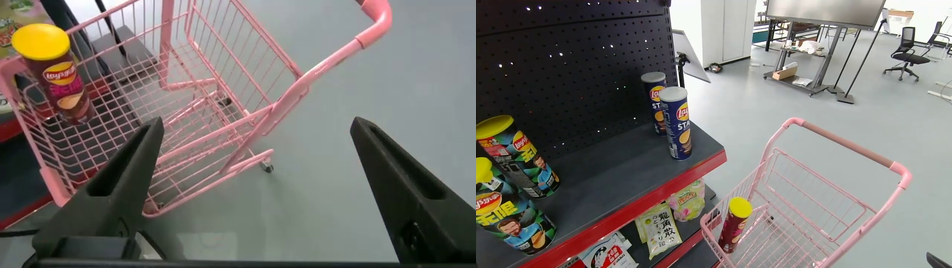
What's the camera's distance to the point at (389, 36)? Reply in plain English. Estimated at 1.63 m.
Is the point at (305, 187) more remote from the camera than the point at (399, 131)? no
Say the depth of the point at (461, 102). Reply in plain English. 1.54 m, roughly.
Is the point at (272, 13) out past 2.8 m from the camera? no
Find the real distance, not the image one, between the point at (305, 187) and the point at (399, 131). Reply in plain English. That's roughly 0.69 m.
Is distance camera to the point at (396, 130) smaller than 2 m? yes
